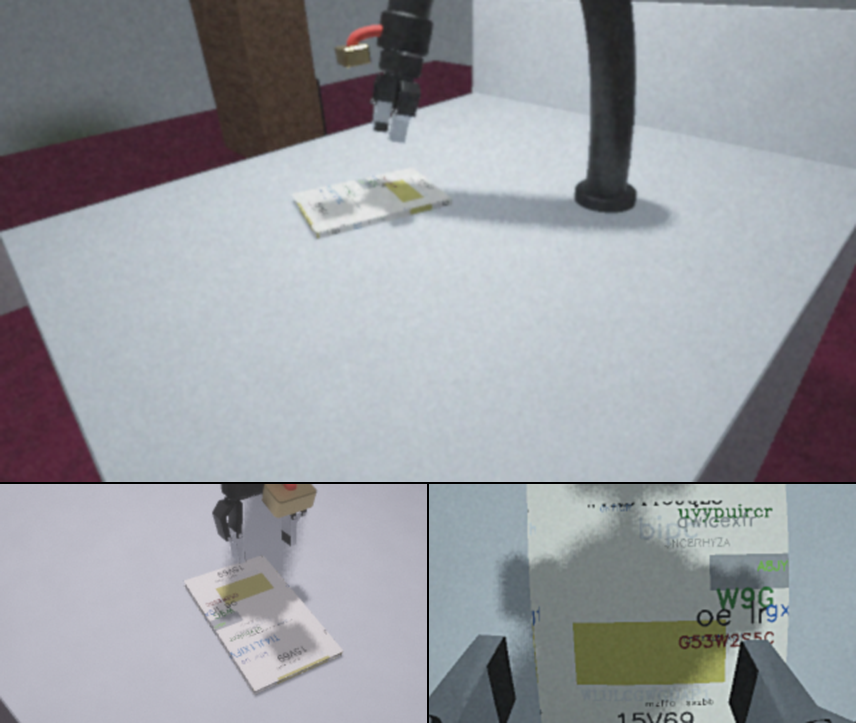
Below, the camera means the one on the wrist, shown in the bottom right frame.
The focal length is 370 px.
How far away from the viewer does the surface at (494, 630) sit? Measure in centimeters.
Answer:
21.5cm
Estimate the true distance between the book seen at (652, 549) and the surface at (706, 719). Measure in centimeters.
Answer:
10.3cm
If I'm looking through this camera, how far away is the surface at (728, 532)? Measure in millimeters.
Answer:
190mm
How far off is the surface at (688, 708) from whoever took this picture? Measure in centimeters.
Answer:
20.5cm
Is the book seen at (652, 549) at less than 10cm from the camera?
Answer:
no
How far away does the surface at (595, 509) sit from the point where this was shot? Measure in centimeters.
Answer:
19.1cm
